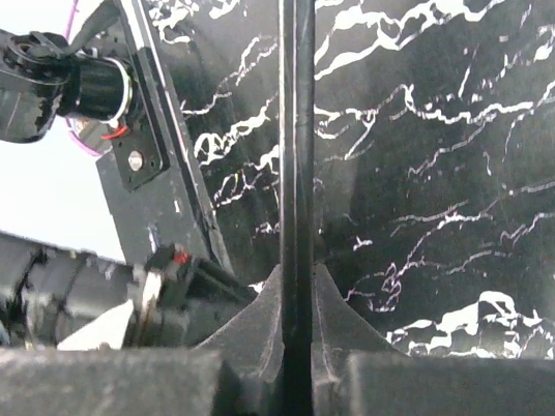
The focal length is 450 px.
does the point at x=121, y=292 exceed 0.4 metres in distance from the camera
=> nope
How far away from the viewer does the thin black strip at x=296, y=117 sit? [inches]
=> I'd estimate 2.9 inches.
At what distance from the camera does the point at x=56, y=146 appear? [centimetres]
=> 57.7 centimetres, roughly.
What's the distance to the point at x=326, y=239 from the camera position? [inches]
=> The point at x=326, y=239 sits about 13.4 inches away.
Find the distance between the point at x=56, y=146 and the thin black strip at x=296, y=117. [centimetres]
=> The distance is about 57.9 centimetres.
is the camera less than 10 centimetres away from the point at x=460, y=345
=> nope
